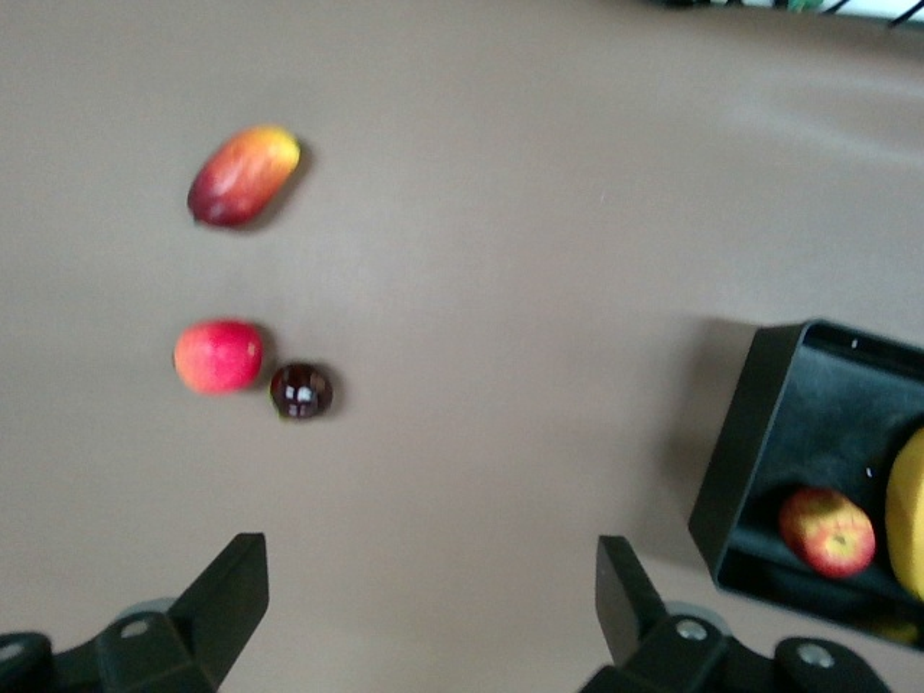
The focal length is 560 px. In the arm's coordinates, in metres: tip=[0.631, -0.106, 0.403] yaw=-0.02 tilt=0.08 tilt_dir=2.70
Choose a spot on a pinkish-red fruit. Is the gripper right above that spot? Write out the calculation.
Pinkish-red fruit: pixel (220, 357)
Spot straight below the gripper: (485, 390)
Offset right in the image ≈ -0.244 m
Offset up in the image ≈ 0.042 m
Image right, in the arm's axes = (cos(yaw), sin(yaw)) = (cos(-0.02), sin(-0.02)) = (1.000, -0.020)
Image up, in the arm's axes = (-sin(yaw), cos(yaw)) = (0.020, 1.000)
Move = offset right * image right + offset up * image up = -0.244 * (1.000, -0.020) + 0.042 * (0.020, 1.000) = (-0.243, 0.047) m
Goal = tip + move = (0.631, -0.106) + (-0.243, 0.047) = (0.388, -0.059) m
Distance to move = sqrt((-0.243)^2 + 0.047^2) = 0.248 m
Lined up (within 0.02 m)? 0.248 >= 0.02, so no
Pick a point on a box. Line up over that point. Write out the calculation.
Box: pixel (750, 449)
Spot straight below the gripper: (485, 390)
Offset right in the image ≈ 0.229 m
Offset up in the image ≈ -0.043 m
Image right, in the arm's axes = (cos(yaw), sin(yaw)) = (cos(-0.02), sin(-0.02)) = (1.000, -0.020)
Image up, in the arm's axes = (-sin(yaw), cos(yaw)) = (0.020, 1.000)
Move = offset right * image right + offset up * image up = 0.229 * (1.000, -0.020) + (-0.043) * (0.020, 1.000) = (0.228, -0.048) m
Goal = tip + move = (0.631, -0.106) + (0.228, -0.048) = (0.859, -0.154) m
Distance to move = sqrt(0.228^2 + (-0.048)^2) = 0.233 m
Already lined up (within 0.02 m)? 0.233 >= 0.02, so no
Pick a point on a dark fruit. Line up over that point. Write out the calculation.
Dark fruit: pixel (302, 390)
Spot straight below the gripper: (485, 390)
Offset right in the image ≈ -0.172 m
Offset up in the image ≈ 0.009 m
Image right, in the arm's axes = (cos(yaw), sin(yaw)) = (cos(-0.02), sin(-0.02)) = (1.000, -0.020)
Image up, in the arm's axes = (-sin(yaw), cos(yaw)) = (0.020, 1.000)
Move = offset right * image right + offset up * image up = -0.172 * (1.000, -0.020) + 0.009 * (0.020, 1.000) = (-0.172, 0.012) m
Goal = tip + move = (0.631, -0.106) + (-0.172, 0.012) = (0.459, -0.094) m
Distance to move = sqrt((-0.172)^2 + 0.012^2) = 0.172 m
Already lined up (within 0.02 m)? 0.172 >= 0.02, so no
